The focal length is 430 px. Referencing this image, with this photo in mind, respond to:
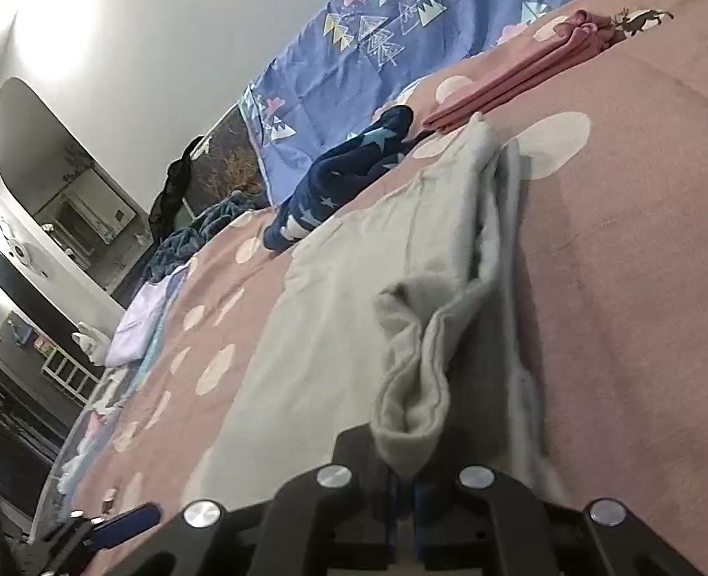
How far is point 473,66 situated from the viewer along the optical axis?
645 mm

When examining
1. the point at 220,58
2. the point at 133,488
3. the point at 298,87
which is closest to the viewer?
the point at 133,488

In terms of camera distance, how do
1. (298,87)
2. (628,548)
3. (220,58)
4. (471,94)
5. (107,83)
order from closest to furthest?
(628,548) < (471,94) < (298,87) < (220,58) < (107,83)

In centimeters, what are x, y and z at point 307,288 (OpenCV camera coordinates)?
(-3.8, 0.1, 33.9)

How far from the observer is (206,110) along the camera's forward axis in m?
1.581

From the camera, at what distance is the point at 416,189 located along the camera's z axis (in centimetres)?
30.2

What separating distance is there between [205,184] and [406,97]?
1.042m

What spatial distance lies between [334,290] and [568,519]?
241mm

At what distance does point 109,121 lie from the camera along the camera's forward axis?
1.775 m

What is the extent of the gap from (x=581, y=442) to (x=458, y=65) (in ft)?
2.446

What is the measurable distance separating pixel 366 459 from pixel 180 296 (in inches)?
39.19

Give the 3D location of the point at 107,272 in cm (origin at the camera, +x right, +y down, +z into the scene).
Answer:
(-248.6, -14.3, 375.7)

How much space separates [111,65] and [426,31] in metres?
1.512

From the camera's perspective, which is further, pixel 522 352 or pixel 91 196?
pixel 91 196

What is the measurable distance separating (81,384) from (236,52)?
412.7 cm

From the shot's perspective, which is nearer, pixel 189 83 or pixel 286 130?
pixel 286 130

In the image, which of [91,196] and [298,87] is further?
[91,196]

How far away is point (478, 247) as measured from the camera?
187mm

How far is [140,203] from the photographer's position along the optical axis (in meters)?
2.085

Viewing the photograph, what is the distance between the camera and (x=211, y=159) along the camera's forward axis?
1516mm

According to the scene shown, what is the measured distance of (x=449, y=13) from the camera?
2.989 ft

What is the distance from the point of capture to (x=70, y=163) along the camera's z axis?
3592mm

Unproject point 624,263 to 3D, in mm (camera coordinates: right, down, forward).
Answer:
(101, -9, 137)
